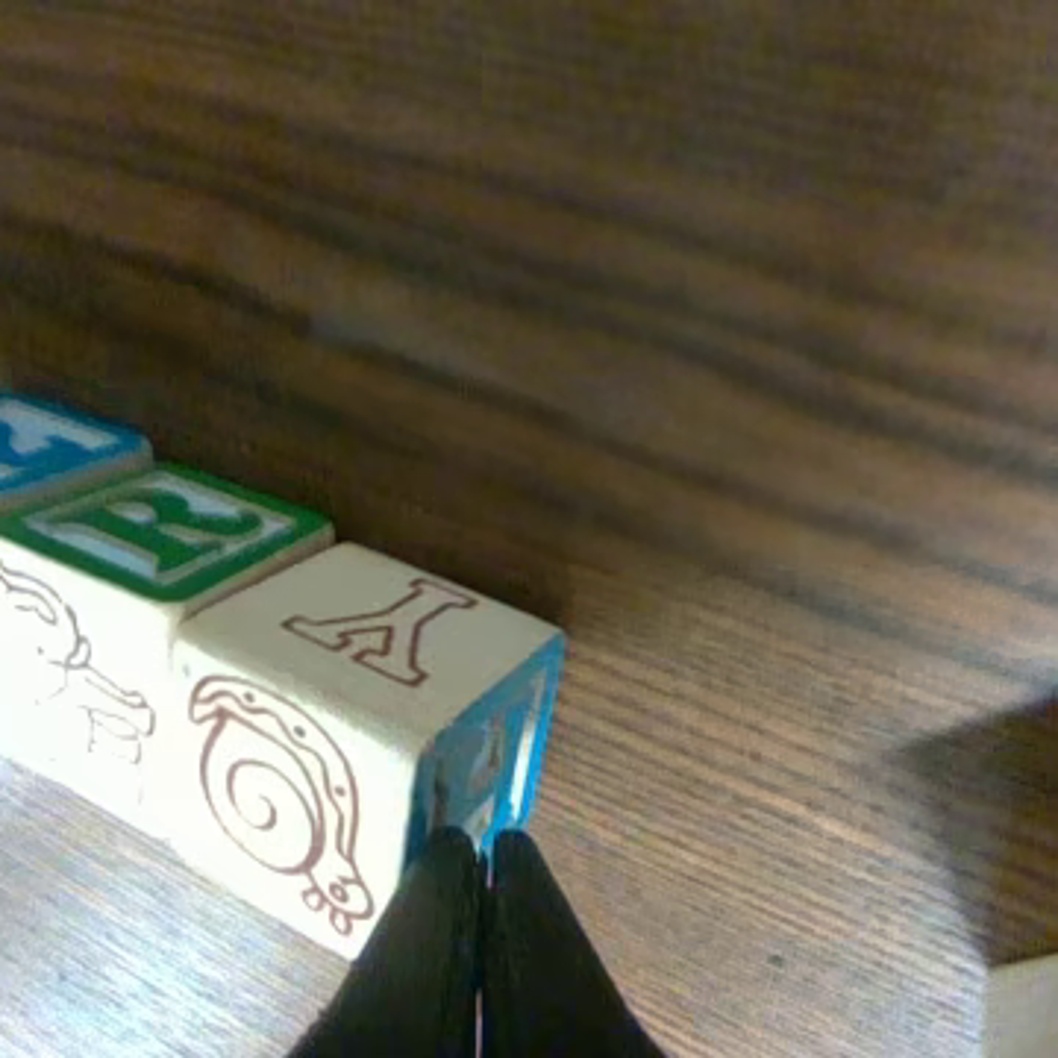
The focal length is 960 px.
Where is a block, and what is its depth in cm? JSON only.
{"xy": [360, 695], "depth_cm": 9.1}
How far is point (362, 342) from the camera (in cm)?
11.3
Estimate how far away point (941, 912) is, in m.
0.102
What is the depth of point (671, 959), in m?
0.120
